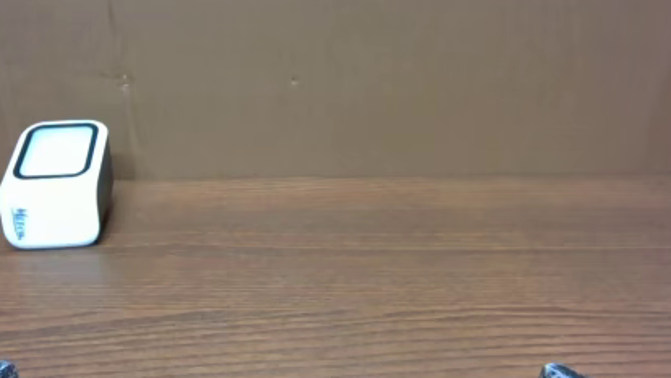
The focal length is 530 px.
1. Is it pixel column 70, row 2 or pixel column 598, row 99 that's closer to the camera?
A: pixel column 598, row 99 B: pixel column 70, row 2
B
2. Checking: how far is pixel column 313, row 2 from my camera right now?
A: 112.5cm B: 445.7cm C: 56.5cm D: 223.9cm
C
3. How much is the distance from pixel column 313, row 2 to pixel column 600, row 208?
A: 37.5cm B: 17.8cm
A
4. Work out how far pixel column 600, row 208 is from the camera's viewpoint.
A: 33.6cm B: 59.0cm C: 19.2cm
B
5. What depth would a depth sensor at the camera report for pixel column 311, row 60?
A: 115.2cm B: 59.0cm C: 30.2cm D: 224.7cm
B
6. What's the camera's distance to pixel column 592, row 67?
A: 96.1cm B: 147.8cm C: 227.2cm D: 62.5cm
D
